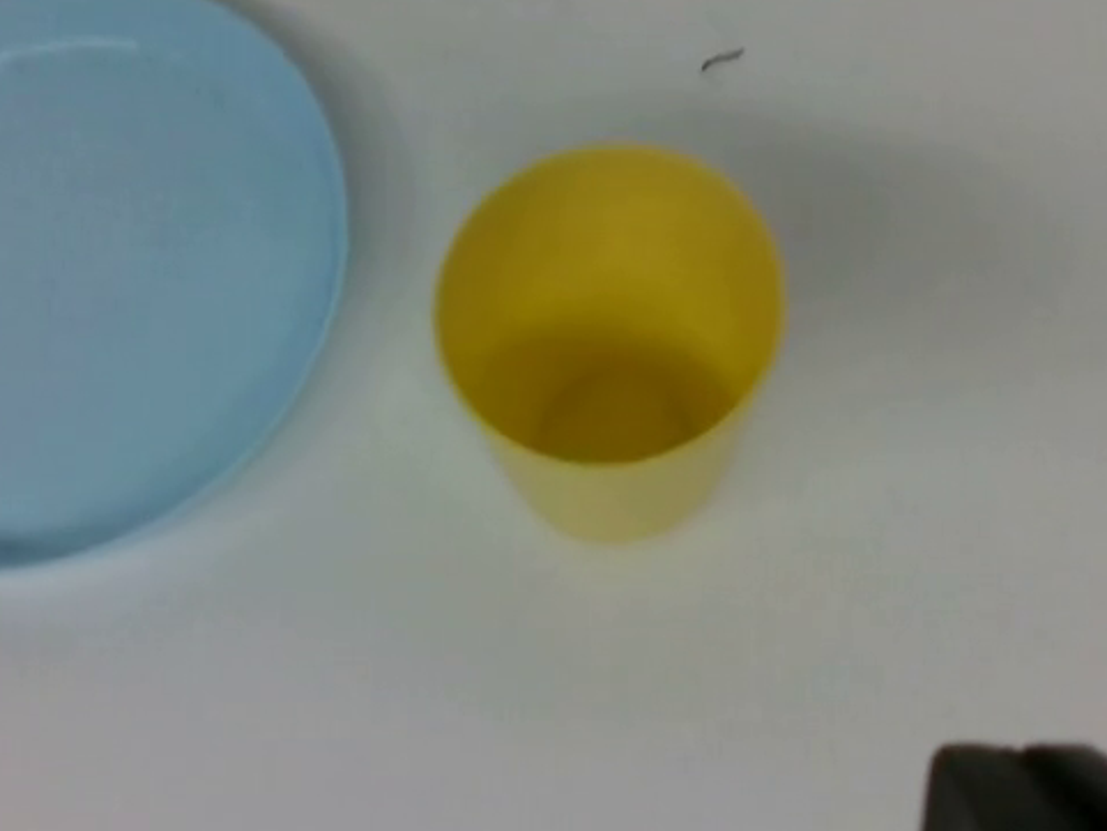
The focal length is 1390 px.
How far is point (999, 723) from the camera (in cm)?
35.5
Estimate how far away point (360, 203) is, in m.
0.429
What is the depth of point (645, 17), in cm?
43.8
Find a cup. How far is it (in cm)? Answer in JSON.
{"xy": [608, 332], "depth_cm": 38.5}
